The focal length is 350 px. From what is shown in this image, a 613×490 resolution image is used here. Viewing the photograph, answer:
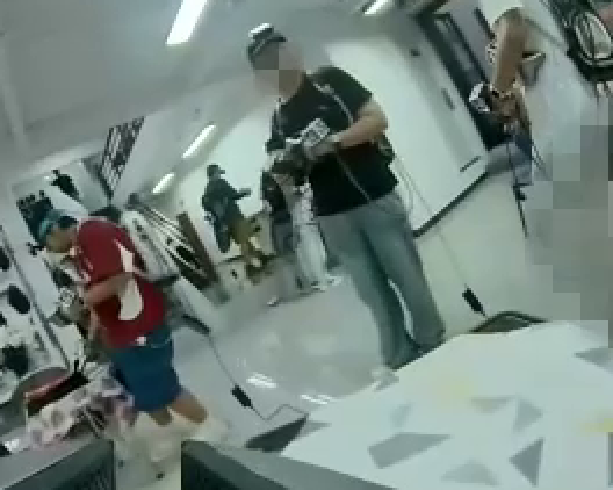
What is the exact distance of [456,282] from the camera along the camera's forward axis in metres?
2.813

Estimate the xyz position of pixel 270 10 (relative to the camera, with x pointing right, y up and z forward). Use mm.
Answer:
(-209, 2562, 3619)

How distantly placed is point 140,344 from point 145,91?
129.79 inches

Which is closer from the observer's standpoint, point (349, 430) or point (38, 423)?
point (349, 430)

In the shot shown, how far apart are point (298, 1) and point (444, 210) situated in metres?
2.975

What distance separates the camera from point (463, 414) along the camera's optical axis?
21.71 inches

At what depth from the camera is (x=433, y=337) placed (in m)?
1.867

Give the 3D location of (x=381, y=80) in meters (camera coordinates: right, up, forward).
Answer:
(1.038, 2.034, 4.552)

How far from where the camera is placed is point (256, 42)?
1530 millimetres

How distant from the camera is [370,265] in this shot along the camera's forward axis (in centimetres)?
181.7

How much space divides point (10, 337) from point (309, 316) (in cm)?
269.5

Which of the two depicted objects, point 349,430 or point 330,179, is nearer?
point 349,430

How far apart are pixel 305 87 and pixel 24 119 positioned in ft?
9.477

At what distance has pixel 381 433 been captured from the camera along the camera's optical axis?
1.898 feet

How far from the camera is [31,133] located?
2801 mm

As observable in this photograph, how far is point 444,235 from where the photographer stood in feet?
12.956

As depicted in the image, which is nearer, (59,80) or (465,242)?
(59,80)
